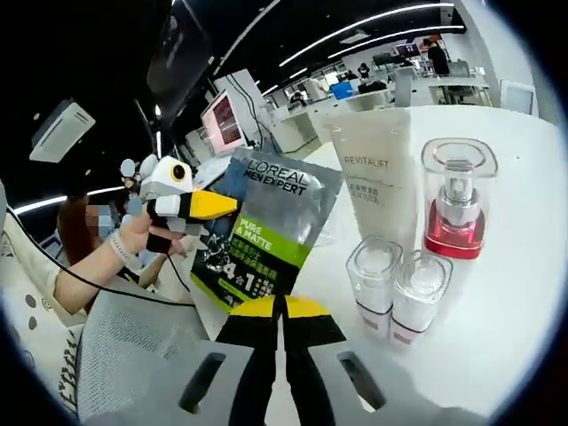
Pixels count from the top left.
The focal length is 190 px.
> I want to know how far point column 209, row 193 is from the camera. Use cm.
Its depth is about 16.8 centimeters.
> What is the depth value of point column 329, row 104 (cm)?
The camera is 226.2 centimeters from point column 329, row 104.
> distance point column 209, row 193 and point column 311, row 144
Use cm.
I'd say 359.6 centimeters.
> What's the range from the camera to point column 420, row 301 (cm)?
Point column 420, row 301 sits about 6.3 centimeters away.
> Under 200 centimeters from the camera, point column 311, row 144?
no
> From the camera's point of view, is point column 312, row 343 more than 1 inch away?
yes
